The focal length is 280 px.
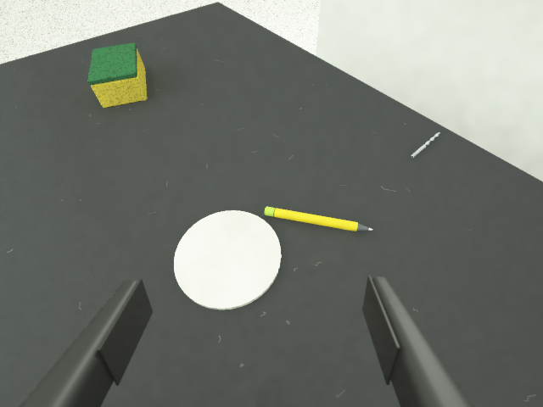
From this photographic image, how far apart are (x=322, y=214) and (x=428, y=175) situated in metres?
0.119

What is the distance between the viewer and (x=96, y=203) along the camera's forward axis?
27.4 cm

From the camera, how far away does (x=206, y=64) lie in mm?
431

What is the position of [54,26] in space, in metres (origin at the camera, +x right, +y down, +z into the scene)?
(-1.580, -1.289, 2.061)

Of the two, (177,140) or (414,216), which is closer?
(414,216)

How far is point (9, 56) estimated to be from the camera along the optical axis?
5.905ft

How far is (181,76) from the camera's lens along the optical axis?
1.347 ft

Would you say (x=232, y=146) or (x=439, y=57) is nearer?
(x=232, y=146)

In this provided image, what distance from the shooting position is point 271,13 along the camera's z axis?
2.089 meters

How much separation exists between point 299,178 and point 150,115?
0.212 m

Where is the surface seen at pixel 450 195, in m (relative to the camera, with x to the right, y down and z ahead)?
(0.169, -0.008, 0.268)

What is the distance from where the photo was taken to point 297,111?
0.353 meters

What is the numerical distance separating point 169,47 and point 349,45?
0.490 m

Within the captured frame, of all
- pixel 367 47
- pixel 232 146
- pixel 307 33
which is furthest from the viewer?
pixel 307 33

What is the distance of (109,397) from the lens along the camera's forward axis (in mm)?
179

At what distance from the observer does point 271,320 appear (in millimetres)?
204

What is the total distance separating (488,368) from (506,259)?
9.1cm
